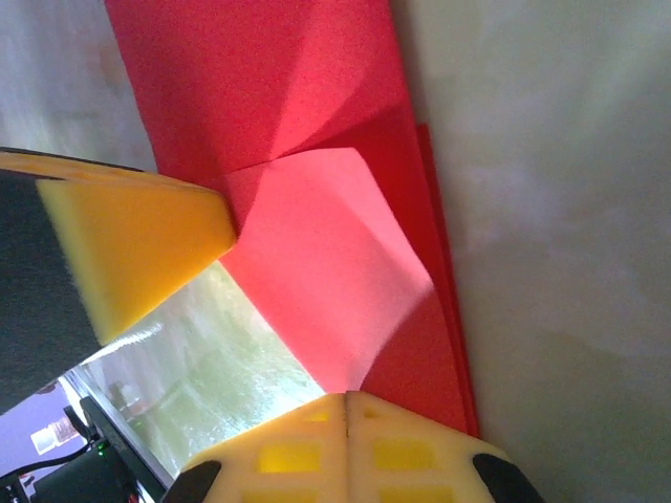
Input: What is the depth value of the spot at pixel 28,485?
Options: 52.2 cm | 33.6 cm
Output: 33.6 cm
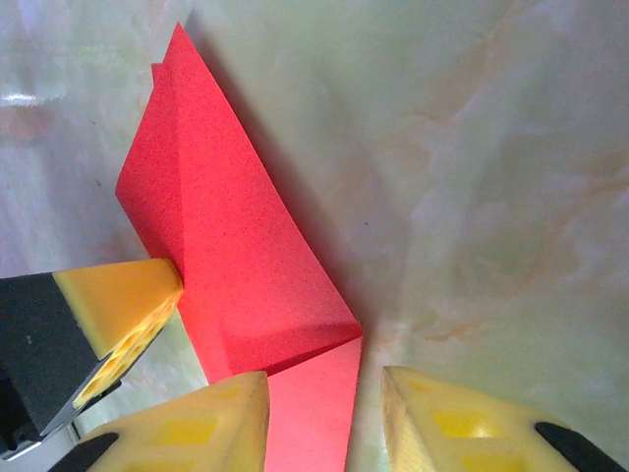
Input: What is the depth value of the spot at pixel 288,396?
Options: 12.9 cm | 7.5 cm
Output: 12.9 cm
